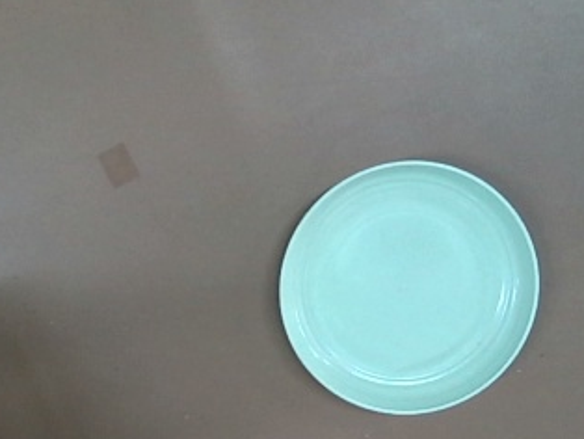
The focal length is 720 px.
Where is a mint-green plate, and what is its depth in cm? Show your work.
Location: (411, 285)
Endpoints: (317, 379), (500, 196)
Size in pixels = √((500 - 317)² + (379 - 196)²) = 259 px
Actual size ≈ 19.9 cm
Depth = focal length · actual size / size in pixels = 720 · 19.9 / 259 = 55.3 cm
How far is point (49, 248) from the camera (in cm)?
58.7
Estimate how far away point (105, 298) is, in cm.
59.2
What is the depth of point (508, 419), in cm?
59.4
